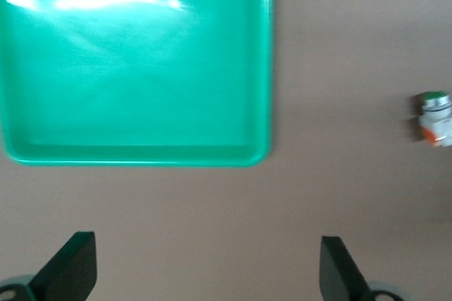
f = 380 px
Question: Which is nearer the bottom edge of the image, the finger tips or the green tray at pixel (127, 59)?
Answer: the finger tips

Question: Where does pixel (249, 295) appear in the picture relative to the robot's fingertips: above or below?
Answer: below

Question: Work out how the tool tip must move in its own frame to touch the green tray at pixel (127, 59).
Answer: 0.121m to the left / 0.102m up / 0.319m forward

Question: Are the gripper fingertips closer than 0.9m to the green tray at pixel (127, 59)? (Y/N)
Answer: Y

